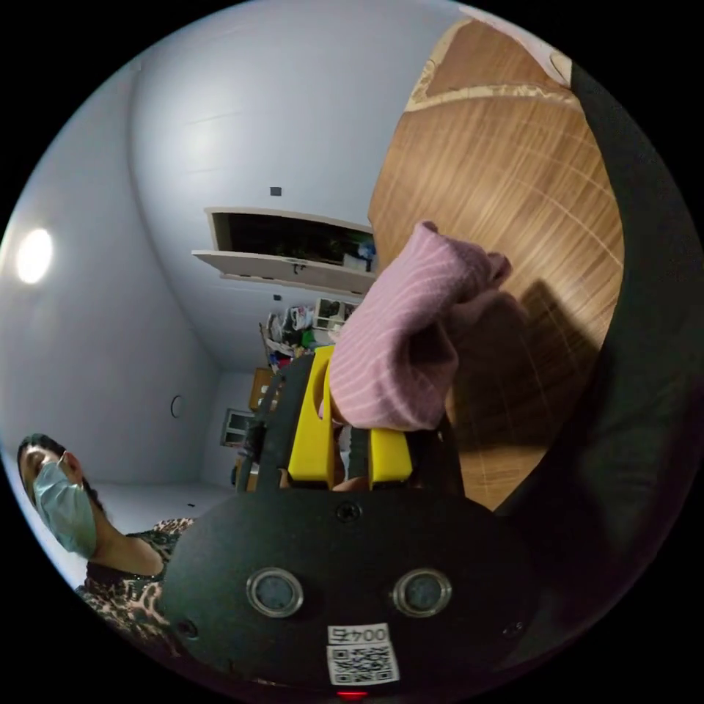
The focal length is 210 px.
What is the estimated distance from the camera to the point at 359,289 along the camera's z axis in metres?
3.03

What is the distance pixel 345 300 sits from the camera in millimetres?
3321

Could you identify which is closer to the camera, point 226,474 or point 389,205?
point 389,205

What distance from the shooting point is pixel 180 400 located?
3557 mm

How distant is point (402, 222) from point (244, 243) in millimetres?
3006

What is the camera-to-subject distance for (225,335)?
4.17 metres

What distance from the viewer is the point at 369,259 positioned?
3562 millimetres

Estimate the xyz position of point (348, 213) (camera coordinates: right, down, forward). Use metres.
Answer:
(-0.064, -1.686, 2.070)

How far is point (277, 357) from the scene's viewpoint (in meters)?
3.94

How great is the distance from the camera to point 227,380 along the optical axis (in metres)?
5.65

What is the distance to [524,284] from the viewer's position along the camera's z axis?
27.5cm

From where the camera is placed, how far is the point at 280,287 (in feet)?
10.13

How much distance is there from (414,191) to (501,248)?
0.64 meters

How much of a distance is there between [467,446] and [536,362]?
0.22 meters

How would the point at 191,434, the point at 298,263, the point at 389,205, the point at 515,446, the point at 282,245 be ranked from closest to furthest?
the point at 515,446 < the point at 389,205 < the point at 298,263 < the point at 282,245 < the point at 191,434

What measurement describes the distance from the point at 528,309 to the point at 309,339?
325.2cm

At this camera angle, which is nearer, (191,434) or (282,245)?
(282,245)

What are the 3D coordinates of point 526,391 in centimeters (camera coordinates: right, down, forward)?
(28.3, 5.6, 26.4)

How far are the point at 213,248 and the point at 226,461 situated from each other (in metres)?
5.24

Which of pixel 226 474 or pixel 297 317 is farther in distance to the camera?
pixel 226 474

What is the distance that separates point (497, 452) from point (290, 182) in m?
2.68

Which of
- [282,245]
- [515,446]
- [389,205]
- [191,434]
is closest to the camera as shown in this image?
[515,446]

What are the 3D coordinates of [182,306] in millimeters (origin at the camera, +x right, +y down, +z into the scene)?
(-3495, -1035, 3254)
